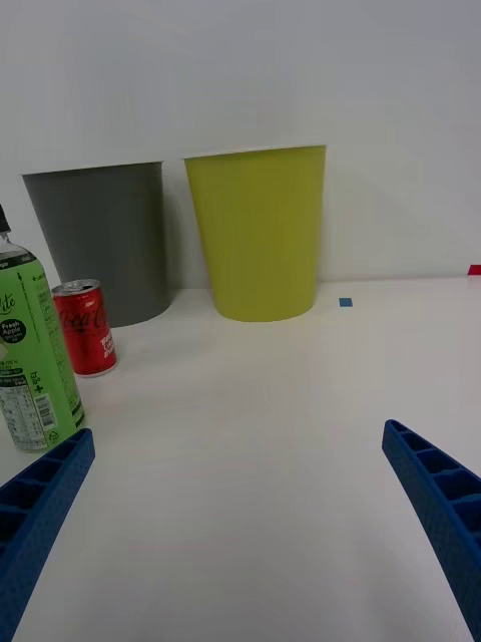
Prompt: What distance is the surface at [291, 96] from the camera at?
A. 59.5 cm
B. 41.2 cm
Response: A. 59.5 cm

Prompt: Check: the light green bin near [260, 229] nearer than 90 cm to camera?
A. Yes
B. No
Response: A. Yes

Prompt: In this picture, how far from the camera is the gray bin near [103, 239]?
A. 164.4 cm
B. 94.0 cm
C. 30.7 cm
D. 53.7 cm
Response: D. 53.7 cm

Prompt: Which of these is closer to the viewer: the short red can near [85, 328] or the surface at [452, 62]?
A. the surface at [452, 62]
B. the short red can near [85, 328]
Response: B. the short red can near [85, 328]

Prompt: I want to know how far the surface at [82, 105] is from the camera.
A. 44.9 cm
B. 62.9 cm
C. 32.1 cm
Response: B. 62.9 cm

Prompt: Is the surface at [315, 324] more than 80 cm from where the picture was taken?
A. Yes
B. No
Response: B. No

